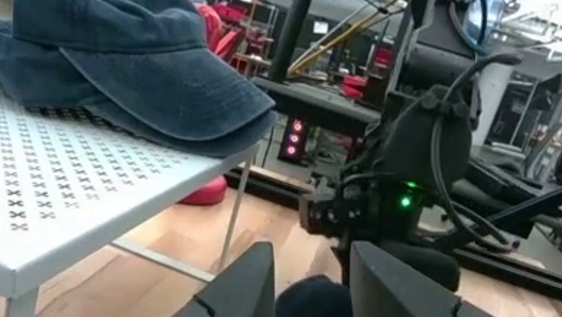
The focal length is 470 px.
- how far is it the surface at (262, 267) to the surface at (26, 314)
- The direct distance between the surface at (262, 267) and the surface at (26, 314) works out to 0.137 meters.
- Tell me how far into the scene the surface at (416, 81) sits, measured from the camera.
- Seen from the camera, the surface at (416, 81) lies at a depth of 0.436 meters.
- Nearer to camera: the surface at (64, 34), or the surface at (314, 259)?
- Of the surface at (64, 34) and the surface at (314, 259), the shallower in depth is the surface at (64, 34).
- Depth check: is the surface at (555, 138) in front of the surface at (26, 314) from the camera's point of view?
- no
- Which object lies further away from the lens, the surface at (262, 267) or the surface at (91, 262)?
- Depth comparison of the surface at (262, 267) and the surface at (91, 262): the farther is the surface at (91, 262).
- How far are the surface at (555, 138) and the surface at (416, 81) from each other?
- The surface at (416, 81) lies at a distance from the surface at (555, 138) of about 2.847 meters.
